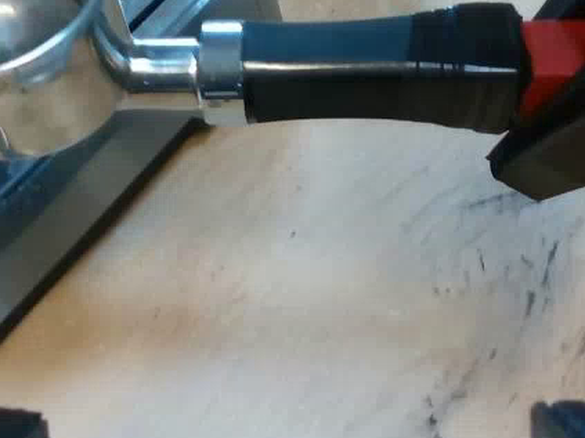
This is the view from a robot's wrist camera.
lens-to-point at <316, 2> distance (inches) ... 19
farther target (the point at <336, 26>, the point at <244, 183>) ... point at <244, 183>
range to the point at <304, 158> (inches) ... 16
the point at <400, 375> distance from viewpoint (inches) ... 13
